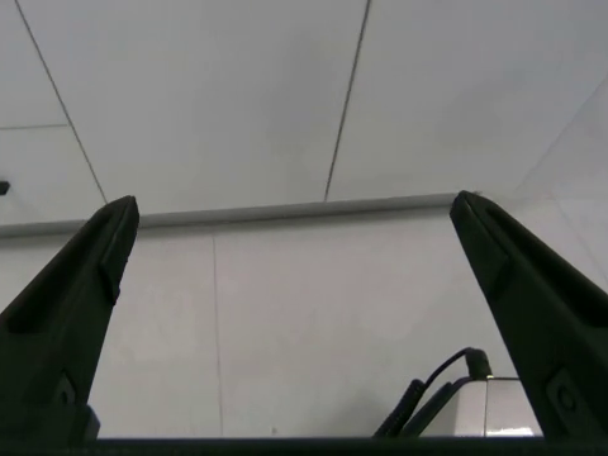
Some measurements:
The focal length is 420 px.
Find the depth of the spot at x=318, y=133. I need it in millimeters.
616 millimeters
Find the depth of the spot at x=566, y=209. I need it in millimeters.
966 millimeters
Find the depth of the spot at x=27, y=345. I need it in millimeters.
73 millimeters
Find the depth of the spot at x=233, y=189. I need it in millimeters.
678 millimeters
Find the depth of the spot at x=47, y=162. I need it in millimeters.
574 millimeters
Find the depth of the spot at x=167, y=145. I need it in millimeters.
585 millimeters
